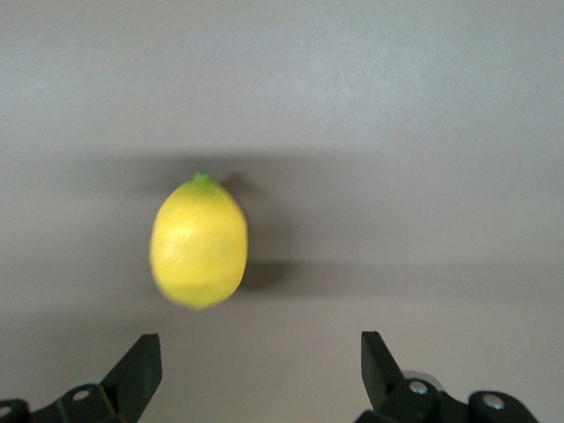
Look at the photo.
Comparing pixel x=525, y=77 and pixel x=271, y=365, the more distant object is pixel x=271, y=365.
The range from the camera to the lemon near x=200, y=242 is 7.6 inches.
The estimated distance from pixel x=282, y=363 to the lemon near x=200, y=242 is 5.3 inches.
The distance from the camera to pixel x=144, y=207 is 9.4 inches.
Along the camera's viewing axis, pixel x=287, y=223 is 9.4 inches out.
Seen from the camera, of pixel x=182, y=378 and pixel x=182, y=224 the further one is pixel x=182, y=378.
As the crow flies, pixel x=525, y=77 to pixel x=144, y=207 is 10.4 inches.
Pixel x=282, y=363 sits 10.5 inches from the camera.
